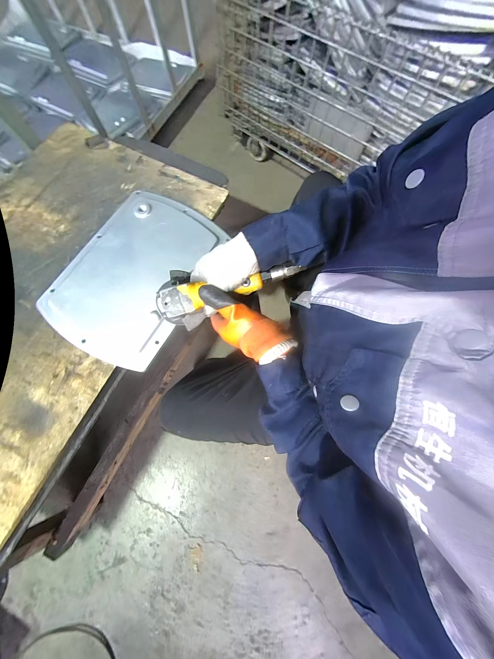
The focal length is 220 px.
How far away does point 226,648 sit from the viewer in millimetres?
638

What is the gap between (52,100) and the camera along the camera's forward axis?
119.3 centimetres

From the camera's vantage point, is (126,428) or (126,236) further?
(126,428)

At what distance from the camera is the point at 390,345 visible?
6.67 inches

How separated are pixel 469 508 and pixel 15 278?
0.734 meters

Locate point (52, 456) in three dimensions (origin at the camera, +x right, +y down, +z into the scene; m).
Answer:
(-0.339, 0.222, 0.379)

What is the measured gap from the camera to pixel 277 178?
114.7 cm

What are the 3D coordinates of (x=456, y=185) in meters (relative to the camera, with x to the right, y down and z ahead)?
(0.157, -0.108, 0.164)

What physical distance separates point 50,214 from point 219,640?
49.27 inches

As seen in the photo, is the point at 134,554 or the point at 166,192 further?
the point at 134,554

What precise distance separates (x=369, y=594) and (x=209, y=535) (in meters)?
0.775

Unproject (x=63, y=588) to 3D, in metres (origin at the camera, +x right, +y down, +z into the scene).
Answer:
(-0.553, 0.781, 0.657)

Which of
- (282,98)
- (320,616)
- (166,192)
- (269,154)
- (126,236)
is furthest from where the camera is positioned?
(269,154)

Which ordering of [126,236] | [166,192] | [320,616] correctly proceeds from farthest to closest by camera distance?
[320,616] → [166,192] → [126,236]

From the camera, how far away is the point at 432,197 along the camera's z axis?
174 mm

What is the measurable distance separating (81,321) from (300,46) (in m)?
1.041

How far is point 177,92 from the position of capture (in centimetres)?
112.2

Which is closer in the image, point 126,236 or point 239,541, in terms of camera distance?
point 126,236

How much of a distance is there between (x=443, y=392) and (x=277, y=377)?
0.181 meters

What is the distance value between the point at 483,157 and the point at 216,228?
16.64 inches

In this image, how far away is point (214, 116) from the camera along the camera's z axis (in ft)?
3.942

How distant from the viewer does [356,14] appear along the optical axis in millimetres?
564

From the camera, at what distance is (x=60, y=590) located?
25.73 inches
